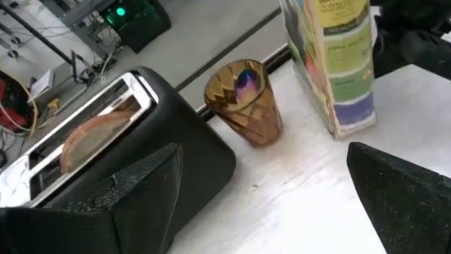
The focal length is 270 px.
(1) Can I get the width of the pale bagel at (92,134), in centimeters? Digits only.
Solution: 2.8
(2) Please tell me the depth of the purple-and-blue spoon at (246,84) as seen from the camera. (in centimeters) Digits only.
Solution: 33.9
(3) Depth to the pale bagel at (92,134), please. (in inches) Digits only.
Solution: 10.3
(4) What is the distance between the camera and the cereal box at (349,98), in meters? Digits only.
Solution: 0.291
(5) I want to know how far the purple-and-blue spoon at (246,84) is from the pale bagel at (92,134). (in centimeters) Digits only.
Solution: 18.2
